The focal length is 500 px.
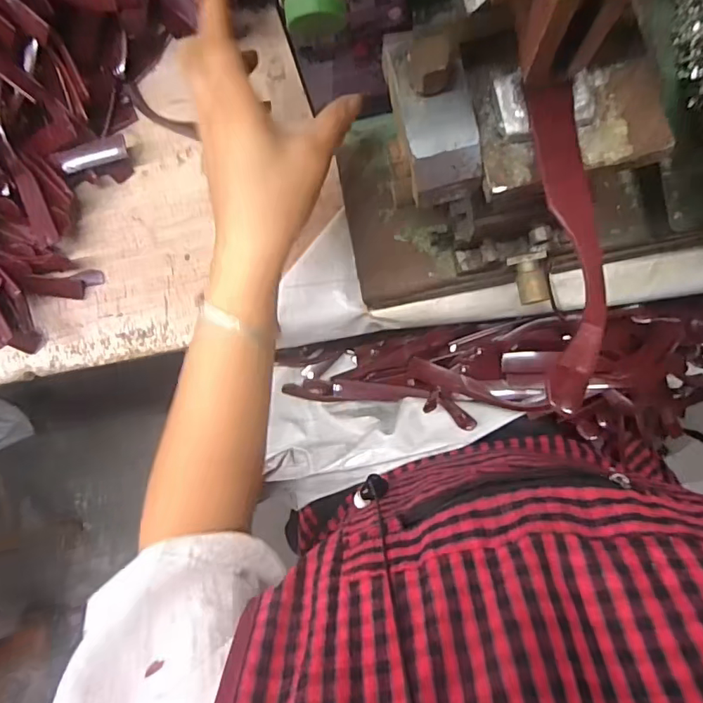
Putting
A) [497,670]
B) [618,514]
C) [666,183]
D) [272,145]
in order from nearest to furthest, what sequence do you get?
1. [497,670]
2. [618,514]
3. [272,145]
4. [666,183]

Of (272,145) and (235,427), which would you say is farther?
(235,427)

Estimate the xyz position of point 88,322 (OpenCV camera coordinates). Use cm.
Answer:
(-25.4, -2.8, 48.3)

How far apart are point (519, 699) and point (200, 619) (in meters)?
0.175

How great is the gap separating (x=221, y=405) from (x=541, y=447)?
271mm

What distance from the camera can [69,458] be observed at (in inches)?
61.41

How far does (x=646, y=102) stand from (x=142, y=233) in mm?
413

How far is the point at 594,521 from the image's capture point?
256 millimetres

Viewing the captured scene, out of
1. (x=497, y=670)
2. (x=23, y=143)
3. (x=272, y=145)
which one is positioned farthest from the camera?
(x=23, y=143)

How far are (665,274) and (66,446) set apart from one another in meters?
1.647

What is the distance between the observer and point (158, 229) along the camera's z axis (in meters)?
0.471

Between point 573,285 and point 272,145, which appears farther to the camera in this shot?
point 573,285

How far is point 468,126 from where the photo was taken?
22.3 cm

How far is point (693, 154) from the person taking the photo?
1.143 ft

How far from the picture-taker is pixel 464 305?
0.424 metres

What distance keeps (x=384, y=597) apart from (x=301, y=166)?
240 mm

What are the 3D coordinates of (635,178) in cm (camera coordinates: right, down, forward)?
(20.7, -12.5, 36.4)

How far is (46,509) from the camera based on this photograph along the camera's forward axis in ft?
5.260

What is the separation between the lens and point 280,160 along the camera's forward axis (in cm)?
29.3

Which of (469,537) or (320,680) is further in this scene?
(469,537)

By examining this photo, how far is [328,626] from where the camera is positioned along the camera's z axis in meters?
0.241

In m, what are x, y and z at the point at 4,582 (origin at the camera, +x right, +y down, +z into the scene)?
(-1.140, 0.759, 1.645)

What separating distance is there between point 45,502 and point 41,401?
1.191ft
